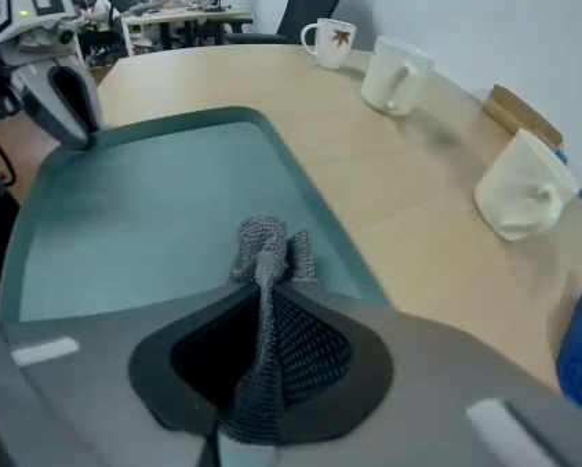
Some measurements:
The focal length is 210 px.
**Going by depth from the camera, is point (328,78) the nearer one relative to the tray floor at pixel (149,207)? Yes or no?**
no

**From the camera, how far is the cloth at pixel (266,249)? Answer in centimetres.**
12.2

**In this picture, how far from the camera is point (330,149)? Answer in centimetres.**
20.2

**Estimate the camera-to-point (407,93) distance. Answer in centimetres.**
22.2

